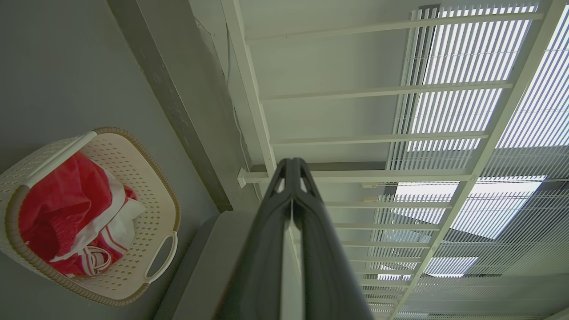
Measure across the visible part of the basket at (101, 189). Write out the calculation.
Physical size ≈ 23.8 cm
Opposite edges: (53, 280), (131, 135)
Size in pixels = √((131 - 53)² + (280 - 135)²) = 165 px
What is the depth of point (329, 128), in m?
1.088
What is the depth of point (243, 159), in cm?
110.1
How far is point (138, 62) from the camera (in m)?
0.574
